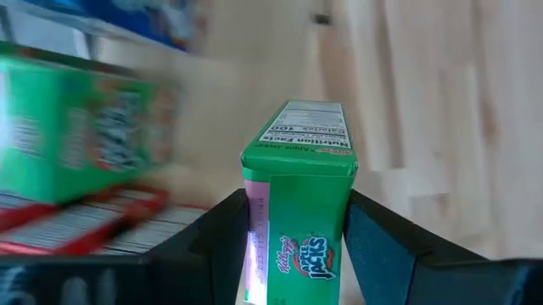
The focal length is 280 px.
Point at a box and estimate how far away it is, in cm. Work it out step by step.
Location: (299, 157)
Opposite edges: (249, 202), (346, 202)
Size in pixels = 346 - 249 = 97 px
True size: about 3.3 cm
Depth = focal length * true size / size in pixels = 280 * 3.3 / 97 = 9.5 cm
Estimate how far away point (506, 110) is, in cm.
31.5
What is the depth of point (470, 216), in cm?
34.0
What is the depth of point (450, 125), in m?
0.330
